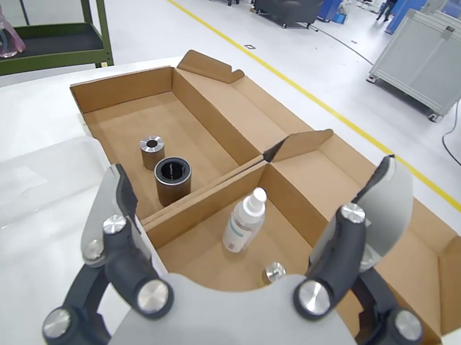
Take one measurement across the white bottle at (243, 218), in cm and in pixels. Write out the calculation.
Physical span ≈ 4.1 cm
Edge pixels: (232, 211), (260, 229)
Apparent span = sqrt((260 - 232)^2 + (229 - 211)^2) = 33 px
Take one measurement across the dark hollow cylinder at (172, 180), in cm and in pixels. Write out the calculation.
Physical span ≈ 4.6 cm
Edge pixels: (156, 183), (190, 178)
Apparent span = sqrt((190 - 156)^2 + (183 - 178)^2) = 34 px
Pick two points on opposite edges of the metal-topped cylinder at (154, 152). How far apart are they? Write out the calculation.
Physical span ≈ 3.7 cm
Edge pixels: (141, 155), (164, 151)
Apparent span = sqrt((164 - 141)^2 + (155 - 151)^2) = 23 px
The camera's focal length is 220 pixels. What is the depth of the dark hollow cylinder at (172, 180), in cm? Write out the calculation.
Distance = focal length * physical span / apparent span = 220 * 4.6 / 34 = 29.8 cm
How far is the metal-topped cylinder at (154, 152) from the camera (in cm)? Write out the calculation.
Distance = focal length * physical span / apparent span = 220 * 3.7 / 23 = 35.4 cm
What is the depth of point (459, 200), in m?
1.37
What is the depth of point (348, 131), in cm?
162.3
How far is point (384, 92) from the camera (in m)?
2.29
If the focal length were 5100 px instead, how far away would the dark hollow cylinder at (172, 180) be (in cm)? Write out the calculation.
Distance = focal length * physical span / apparent span = 5100 * 4.6 / 34 = 690.0 cm
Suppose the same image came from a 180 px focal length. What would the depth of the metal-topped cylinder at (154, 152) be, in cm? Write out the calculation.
Distance = focal length * physical span / apparent span = 180 * 3.7 / 23 = 29.0 cm
